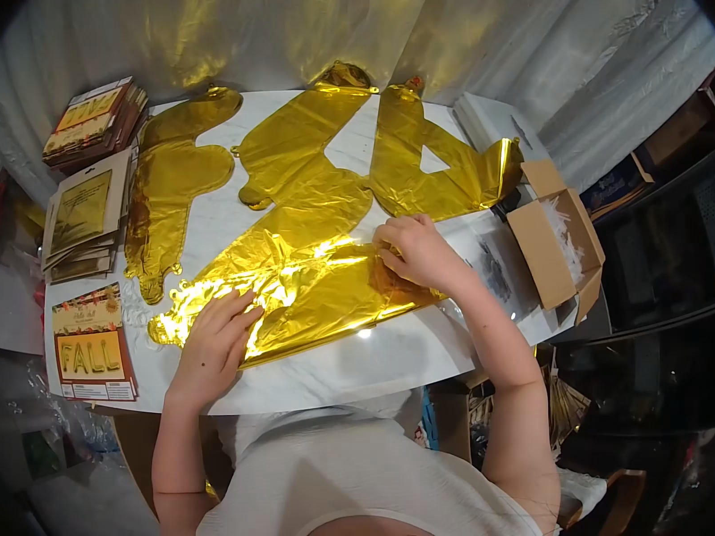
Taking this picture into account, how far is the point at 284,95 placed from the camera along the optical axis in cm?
48.1

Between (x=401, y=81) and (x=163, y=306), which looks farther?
(x=401, y=81)

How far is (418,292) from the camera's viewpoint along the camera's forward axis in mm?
424

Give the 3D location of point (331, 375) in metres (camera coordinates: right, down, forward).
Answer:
(-0.036, 0.149, 0.359)

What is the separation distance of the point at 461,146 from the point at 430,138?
77 mm

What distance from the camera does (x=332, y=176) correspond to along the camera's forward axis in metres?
0.449

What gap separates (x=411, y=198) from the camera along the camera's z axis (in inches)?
18.67

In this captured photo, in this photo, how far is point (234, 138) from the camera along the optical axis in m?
0.423

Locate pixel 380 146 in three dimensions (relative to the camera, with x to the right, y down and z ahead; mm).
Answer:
(45, -235, 494)

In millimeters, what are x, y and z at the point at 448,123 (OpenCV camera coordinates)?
(221, -347, 571)

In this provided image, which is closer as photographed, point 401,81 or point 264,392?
point 264,392

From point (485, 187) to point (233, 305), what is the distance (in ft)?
1.682

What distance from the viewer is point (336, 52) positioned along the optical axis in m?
0.448

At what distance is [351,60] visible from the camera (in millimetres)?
477

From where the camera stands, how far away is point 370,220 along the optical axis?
444mm

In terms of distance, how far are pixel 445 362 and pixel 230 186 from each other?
1.466 feet

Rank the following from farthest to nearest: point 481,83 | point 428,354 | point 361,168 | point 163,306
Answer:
point 481,83
point 361,168
point 428,354
point 163,306

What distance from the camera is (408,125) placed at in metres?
0.541

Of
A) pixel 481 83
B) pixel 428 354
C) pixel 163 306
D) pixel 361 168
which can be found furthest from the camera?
pixel 481 83

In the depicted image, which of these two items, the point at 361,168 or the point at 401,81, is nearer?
the point at 361,168

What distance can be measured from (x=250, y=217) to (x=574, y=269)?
667mm

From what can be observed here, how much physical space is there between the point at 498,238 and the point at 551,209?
16.8 centimetres

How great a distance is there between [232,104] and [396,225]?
422 mm
